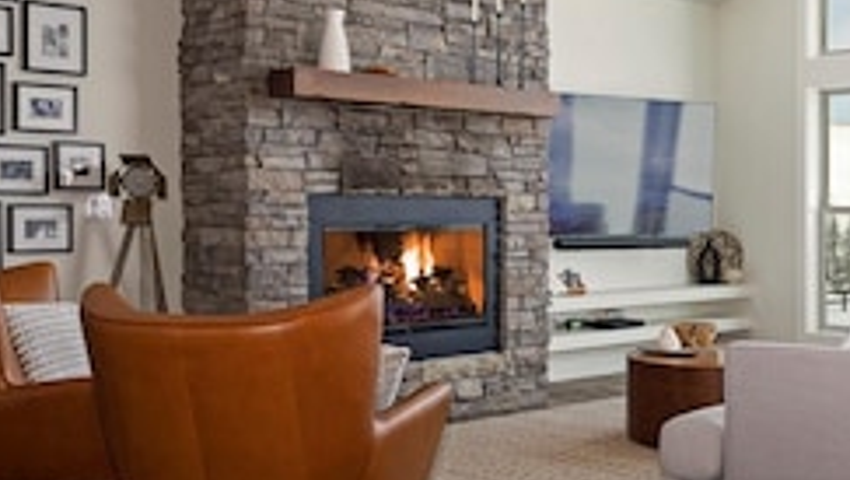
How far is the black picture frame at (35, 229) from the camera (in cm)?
568.4
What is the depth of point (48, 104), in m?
5.691
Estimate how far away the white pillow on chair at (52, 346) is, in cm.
418.8
